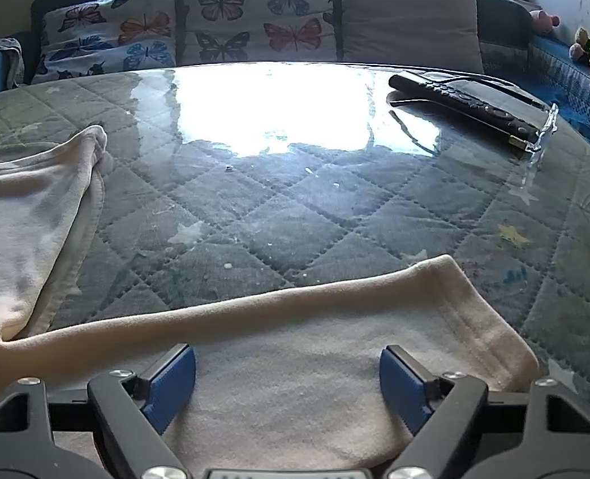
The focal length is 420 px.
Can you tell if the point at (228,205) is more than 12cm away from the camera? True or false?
true
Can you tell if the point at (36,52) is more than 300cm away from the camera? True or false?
false
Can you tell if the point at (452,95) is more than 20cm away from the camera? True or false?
true
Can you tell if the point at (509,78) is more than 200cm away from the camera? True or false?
false
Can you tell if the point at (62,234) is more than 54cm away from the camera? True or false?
false
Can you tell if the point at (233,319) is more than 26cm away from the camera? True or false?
false
